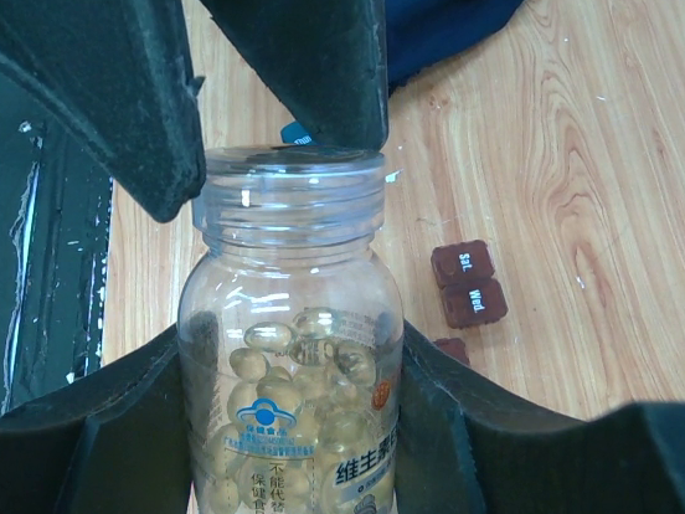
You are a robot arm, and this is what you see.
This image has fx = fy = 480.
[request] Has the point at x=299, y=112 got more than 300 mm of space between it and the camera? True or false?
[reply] false
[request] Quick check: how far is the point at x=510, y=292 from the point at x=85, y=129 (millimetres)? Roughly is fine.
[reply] About 328 mm.
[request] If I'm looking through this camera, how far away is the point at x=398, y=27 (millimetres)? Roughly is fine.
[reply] Around 370 mm.
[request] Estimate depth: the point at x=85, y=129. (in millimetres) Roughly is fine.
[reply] It's roughly 75 mm from the lens.
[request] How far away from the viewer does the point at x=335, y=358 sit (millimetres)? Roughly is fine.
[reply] Close to 89 mm.
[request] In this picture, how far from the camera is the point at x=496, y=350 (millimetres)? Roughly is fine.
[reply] Depth: 343 mm.
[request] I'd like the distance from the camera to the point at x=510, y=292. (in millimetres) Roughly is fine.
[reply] Depth: 356 mm.
